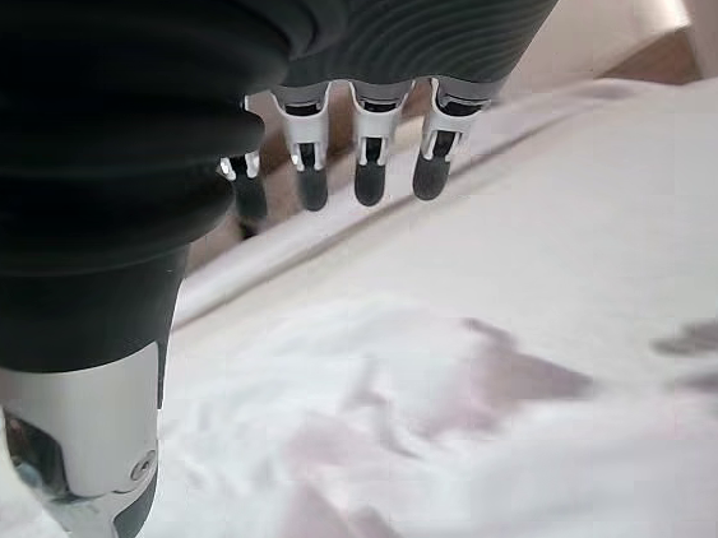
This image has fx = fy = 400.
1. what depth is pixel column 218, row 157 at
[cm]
6.0 centimeters
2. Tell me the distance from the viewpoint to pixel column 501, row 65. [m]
0.095 meters
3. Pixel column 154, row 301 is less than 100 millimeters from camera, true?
yes
